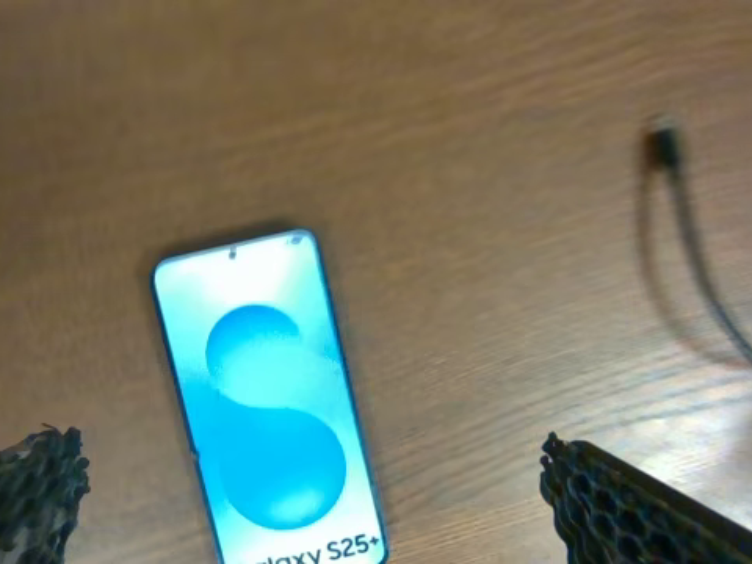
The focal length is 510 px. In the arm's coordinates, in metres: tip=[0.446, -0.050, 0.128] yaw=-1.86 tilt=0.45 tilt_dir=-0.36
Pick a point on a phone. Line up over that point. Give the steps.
Phone: pixel (256, 357)
Where the gripper would land: (311, 356)
Offset right in the picture ≈ -0.025 m
Offset up in the picture ≈ -0.001 m
Picture right, in the arm's axes = (cos(yaw), sin(yaw)) = (cos(-1.86), sin(-1.86)) = (-0.285, -0.958)
Picture up, in the arm's axes = (-sin(yaw), cos(yaw)) = (0.958, -0.285)
Move = offset right · picture right + offset up · picture up = -0.025 · (-0.285, -0.958) + (-0.001) · (0.958, -0.285) = (0.006, 0.024) m
Goal = tip + move = (0.446, -0.050) + (0.006, 0.024) = (0.452, -0.026) m
Distance to move = √(0.006² + 0.024²) = 0.025 m
Lined up before the move (within 0.02 m)? 0.025 ≥ 0.02, so no
